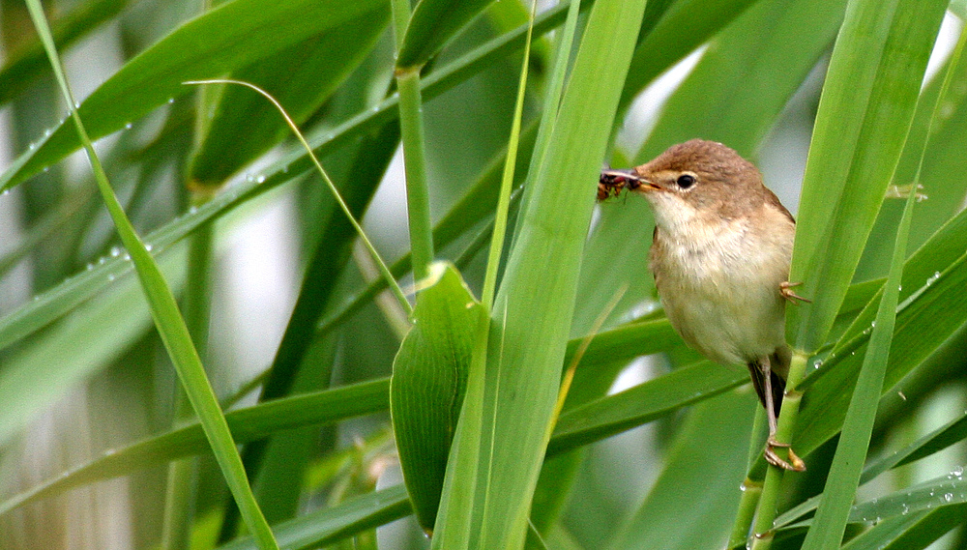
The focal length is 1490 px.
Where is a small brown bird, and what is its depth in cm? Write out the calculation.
Location: (719, 261)
Edges: (676, 145), (801, 470)
Size in pixels = √((801 − 676)² + (470 − 145)²) = 348 px
Actual size ≈ 11.2 cm
Depth = focal length × actual size ÷ size in pixels = 1490 × 11.2 ÷ 348 = 48.0 cm
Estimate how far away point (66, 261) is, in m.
0.604
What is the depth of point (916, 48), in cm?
32.4
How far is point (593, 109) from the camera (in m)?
0.313
